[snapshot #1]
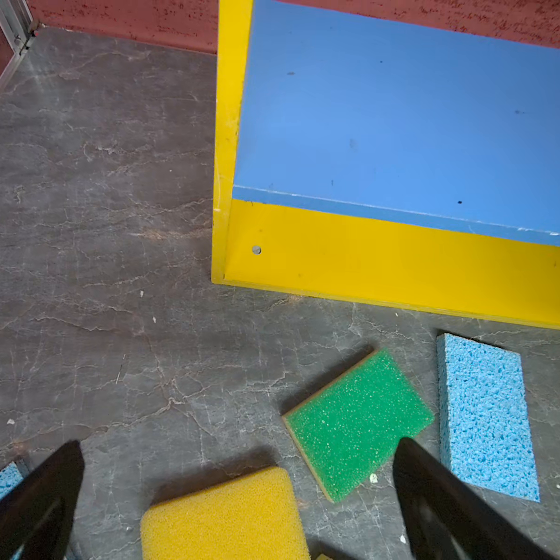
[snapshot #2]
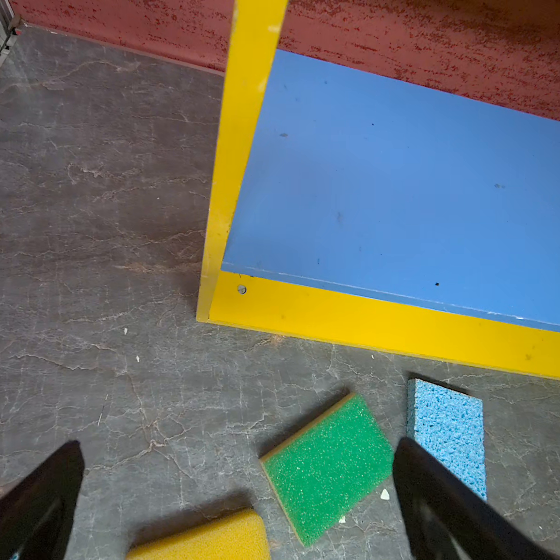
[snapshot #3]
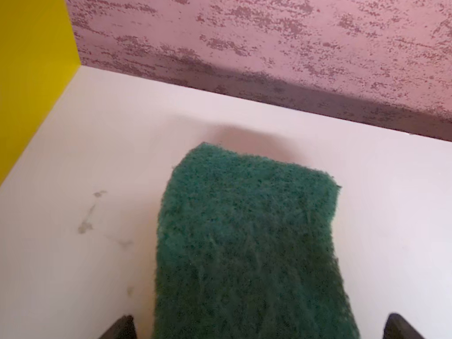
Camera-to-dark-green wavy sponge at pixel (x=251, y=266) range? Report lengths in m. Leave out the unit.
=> 0.099
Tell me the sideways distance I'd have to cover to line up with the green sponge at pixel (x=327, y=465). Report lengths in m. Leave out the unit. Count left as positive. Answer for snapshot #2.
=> -0.082
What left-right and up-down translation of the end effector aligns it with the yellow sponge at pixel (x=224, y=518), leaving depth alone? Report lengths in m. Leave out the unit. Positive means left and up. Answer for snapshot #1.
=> [0.008, -0.158]
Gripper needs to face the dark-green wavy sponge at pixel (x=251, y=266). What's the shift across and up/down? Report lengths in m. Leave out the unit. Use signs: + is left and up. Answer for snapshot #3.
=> [0.001, 0.014]
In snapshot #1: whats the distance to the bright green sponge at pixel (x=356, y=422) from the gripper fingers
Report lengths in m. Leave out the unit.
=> 0.209
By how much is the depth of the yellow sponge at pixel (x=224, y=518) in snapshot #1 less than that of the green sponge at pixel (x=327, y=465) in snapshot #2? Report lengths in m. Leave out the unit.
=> 0.056
